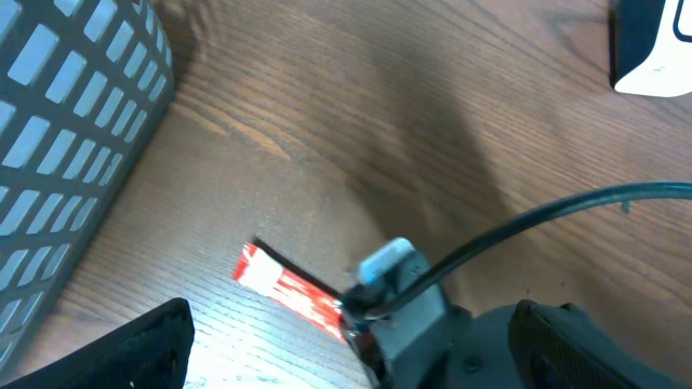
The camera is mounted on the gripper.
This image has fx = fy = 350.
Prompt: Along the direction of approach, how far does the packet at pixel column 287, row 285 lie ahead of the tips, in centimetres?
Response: 17.5

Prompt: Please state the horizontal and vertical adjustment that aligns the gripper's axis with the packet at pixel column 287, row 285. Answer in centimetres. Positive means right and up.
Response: [-5.5, -13.8]

